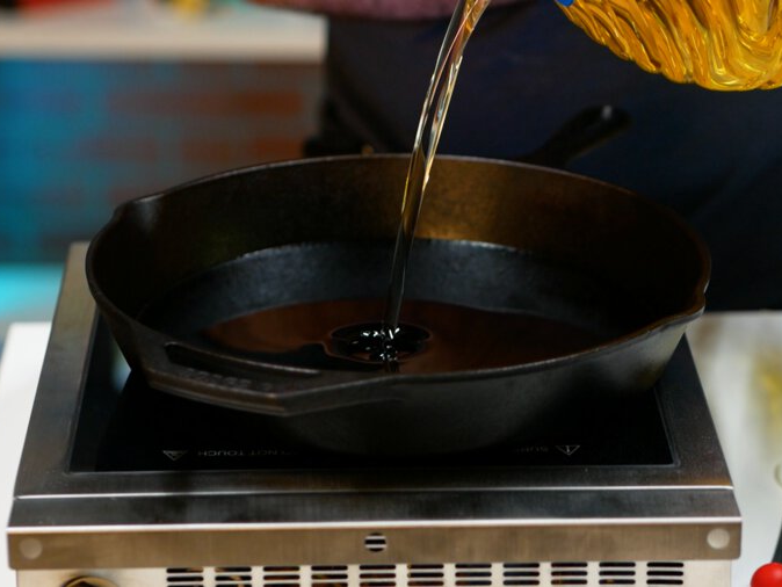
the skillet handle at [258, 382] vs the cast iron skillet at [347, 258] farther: The cast iron skillet.
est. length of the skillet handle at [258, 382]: 109 mm.
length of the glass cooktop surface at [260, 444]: 277 mm.
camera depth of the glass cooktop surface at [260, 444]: 978 mm.
